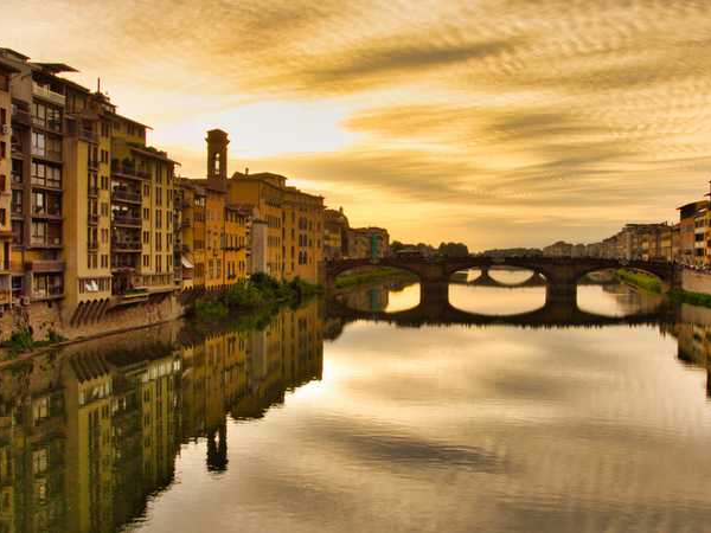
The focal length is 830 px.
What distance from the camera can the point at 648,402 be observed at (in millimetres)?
38471

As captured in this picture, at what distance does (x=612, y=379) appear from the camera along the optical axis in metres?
45.2

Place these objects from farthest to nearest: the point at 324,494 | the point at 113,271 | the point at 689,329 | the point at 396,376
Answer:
the point at 689,329 > the point at 113,271 > the point at 396,376 > the point at 324,494

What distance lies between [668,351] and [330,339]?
25167 millimetres

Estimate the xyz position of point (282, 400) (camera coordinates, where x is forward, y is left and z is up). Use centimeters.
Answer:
(3969, 347, -642)

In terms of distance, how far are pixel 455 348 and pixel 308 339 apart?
11598mm

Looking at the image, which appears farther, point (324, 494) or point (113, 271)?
point (113, 271)

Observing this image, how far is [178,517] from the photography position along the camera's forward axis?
22365mm

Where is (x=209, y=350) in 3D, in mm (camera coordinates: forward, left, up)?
(54114, 9468, -5416)

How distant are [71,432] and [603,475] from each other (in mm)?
19351

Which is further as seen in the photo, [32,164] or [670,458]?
[32,164]

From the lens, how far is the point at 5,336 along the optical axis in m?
44.9

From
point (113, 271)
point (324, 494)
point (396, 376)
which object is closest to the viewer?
point (324, 494)

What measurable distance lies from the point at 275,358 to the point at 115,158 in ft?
59.8

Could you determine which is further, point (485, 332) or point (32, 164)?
point (485, 332)

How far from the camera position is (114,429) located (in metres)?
32.5

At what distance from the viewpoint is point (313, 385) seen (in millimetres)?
43698

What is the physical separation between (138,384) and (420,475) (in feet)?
64.9

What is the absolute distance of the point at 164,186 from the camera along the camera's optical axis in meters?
65.2

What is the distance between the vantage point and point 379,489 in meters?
24.6

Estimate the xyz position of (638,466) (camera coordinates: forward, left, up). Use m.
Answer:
(26.90, -9.31, -6.58)

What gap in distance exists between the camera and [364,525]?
21494 mm

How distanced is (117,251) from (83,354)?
11.5m
